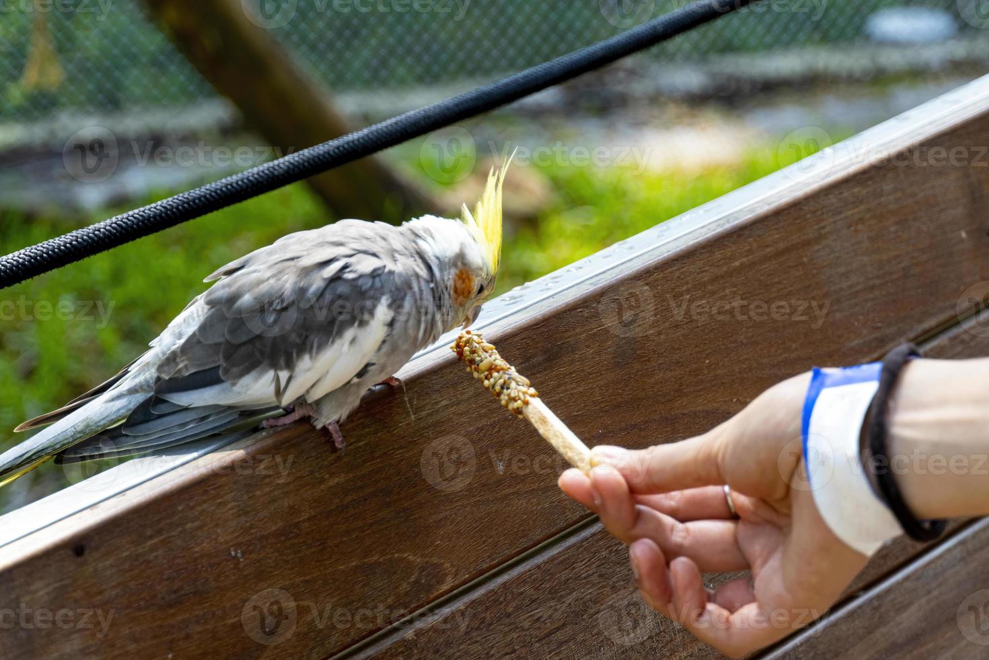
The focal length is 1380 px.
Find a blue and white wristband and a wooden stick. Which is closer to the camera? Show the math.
Blue and white wristband: at (843, 457), depth ≈ 44.1 cm
Wooden stick: at (519, 396), depth ≈ 51.0 cm
Comparison: 44.1 < 51.0
Closer to the camera: blue and white wristband
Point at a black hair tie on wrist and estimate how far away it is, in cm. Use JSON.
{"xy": [881, 448], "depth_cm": 44.0}
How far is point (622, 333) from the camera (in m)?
0.572
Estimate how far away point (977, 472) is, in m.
0.430
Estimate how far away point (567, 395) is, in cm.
56.1
